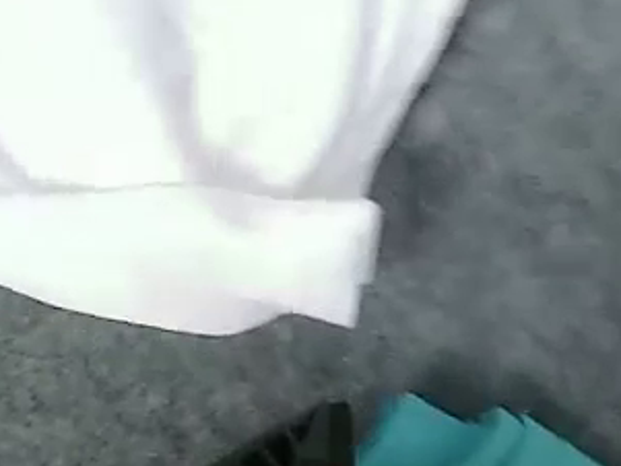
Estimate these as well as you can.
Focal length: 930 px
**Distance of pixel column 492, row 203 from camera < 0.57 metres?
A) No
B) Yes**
B

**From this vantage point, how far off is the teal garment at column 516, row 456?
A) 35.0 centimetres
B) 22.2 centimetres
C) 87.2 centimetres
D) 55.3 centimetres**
B

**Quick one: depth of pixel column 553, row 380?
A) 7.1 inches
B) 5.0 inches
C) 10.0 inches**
C

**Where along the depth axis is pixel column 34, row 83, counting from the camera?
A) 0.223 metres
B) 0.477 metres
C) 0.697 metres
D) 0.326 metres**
A

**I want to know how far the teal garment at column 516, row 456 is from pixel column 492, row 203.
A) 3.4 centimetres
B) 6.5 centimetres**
B

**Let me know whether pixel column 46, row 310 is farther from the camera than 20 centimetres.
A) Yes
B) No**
A

